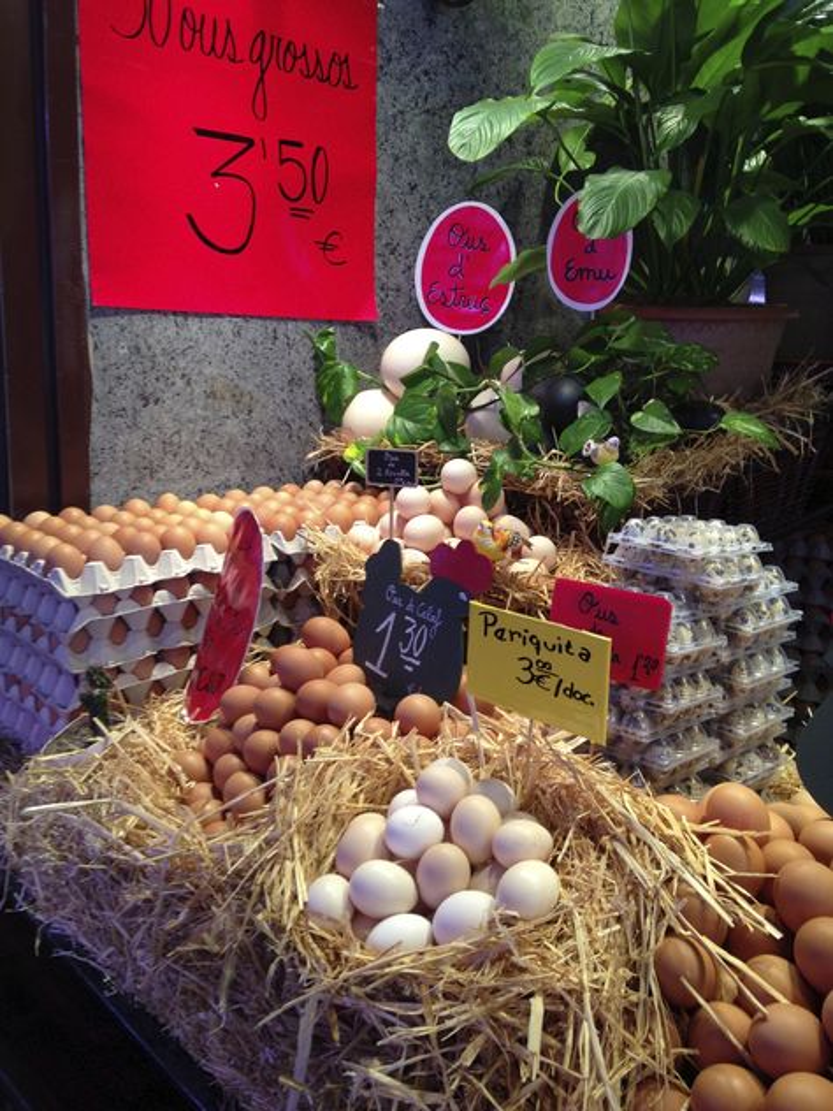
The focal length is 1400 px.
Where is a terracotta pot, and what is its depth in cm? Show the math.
Position in the image: (728, 340)
Endpoints: (624, 306), (774, 355)
Size in pixels = √((774 − 624)² + (355 − 306)²) = 158 px
Real size ≈ 22.0 cm
Depth = focal length × real size / size in pixels = 1400 × 22.0 / 158 = 194.9 cm
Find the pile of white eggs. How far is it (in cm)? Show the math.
Position in the image: (438, 865)
Endpoints: (306, 904), (549, 832)
Size in pixels = √((549 − 306)² + (904 − 832)²) = 253 px
Real size ≈ 20.9 cm
Depth = focal length × real size / size in pixels = 1400 × 20.9 / 253 = 115.7 cm
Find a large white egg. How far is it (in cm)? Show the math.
Position in the image: (415, 355)
Endpoints: (380, 370), (457, 340)
Size in pixels = √((457 − 380)² + (370 − 340)²) = 83 px
Real size ≈ 12.2 cm
Depth = focal length × real size / size in pixels = 1400 × 12.2 / 83 = 205.8 cm
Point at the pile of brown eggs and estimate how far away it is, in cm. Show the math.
Position in the image: (287, 719)
Endpoints: (185, 790), (361, 674)
Size in pixels = √((361 − 185)² + (790 − 674)²) = 211 px
Real size ≈ 21.3 cm
Depth = focal length × real size / size in pixels = 1400 × 21.3 / 211 = 141.3 cm
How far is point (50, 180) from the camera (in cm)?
171.7
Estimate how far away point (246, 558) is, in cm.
148.1
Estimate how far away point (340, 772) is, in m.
1.252
